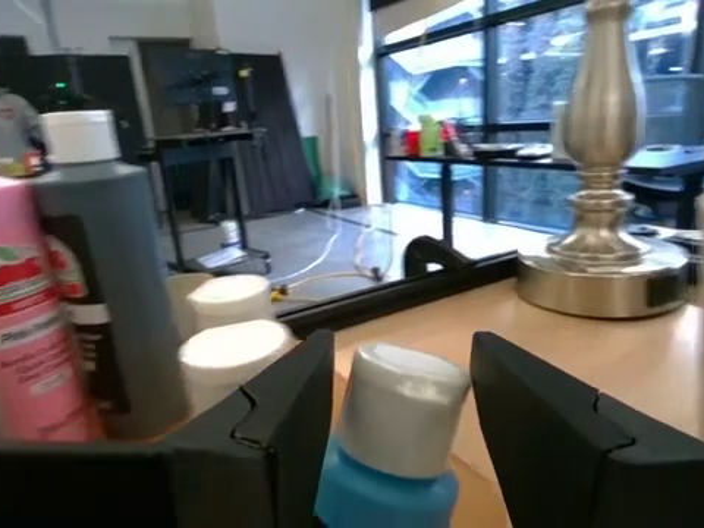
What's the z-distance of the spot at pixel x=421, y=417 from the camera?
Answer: 4 inches
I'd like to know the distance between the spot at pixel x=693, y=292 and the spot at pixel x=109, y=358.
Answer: 16 inches
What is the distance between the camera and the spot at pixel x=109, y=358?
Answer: 9 inches
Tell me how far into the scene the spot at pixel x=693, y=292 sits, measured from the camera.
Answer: 15 inches
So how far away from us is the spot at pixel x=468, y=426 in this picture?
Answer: 9 inches
